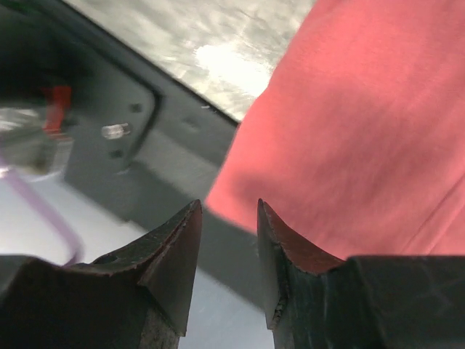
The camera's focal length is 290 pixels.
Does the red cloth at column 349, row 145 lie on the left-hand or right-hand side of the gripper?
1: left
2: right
2

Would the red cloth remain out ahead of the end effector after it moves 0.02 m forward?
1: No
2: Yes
2

